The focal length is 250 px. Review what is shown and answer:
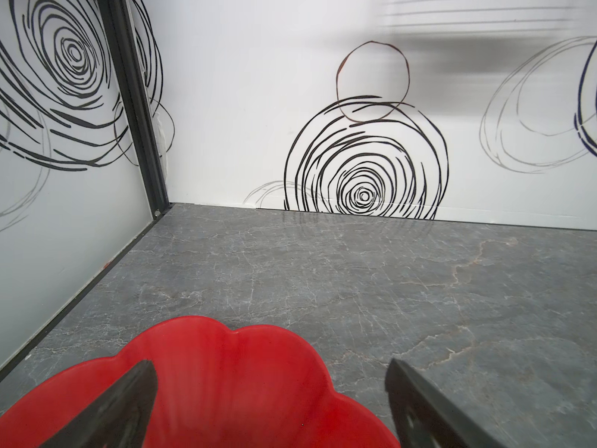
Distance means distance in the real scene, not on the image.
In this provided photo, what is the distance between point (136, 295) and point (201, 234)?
0.140 metres

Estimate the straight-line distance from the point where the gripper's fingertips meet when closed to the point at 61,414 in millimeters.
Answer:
176

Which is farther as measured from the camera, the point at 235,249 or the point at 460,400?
the point at 235,249

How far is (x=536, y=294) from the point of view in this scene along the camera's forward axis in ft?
1.141

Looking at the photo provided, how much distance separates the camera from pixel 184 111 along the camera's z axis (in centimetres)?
47.6

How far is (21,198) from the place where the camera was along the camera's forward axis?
26.0cm

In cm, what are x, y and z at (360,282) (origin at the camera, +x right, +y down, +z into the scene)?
(8.0, 7.2, 34.1)

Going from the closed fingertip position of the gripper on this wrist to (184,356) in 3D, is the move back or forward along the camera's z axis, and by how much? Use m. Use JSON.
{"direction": "forward", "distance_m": 0.106}

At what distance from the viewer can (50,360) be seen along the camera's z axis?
21.3cm

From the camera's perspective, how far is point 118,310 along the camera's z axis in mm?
267

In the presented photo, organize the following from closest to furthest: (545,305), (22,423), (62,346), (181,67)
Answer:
1. (22,423)
2. (62,346)
3. (545,305)
4. (181,67)

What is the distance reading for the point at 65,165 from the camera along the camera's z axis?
31.4cm

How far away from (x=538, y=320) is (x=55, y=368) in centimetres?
50.6

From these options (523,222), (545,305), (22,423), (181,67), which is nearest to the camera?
(22,423)

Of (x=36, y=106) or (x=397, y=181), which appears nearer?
(x=36, y=106)

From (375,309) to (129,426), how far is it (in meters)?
0.274

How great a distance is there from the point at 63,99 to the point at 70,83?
2.7cm

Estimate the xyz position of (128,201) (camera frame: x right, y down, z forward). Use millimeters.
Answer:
(-318, -40, 436)

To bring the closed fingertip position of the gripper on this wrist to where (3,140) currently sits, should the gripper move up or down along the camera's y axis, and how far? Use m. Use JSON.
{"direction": "up", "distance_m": 0.138}

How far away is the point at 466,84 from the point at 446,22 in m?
0.097

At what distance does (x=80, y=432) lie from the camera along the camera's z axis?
5.5 cm

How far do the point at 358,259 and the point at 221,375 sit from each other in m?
0.245

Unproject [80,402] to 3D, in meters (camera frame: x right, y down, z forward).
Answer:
(-0.156, 0.119, 0.161)

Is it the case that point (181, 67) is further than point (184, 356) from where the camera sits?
Yes

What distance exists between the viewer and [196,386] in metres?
0.195

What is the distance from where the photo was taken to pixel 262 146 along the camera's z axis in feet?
1.643

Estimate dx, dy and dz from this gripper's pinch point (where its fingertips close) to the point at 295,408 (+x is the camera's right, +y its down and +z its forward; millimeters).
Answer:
(8, 79, 96)
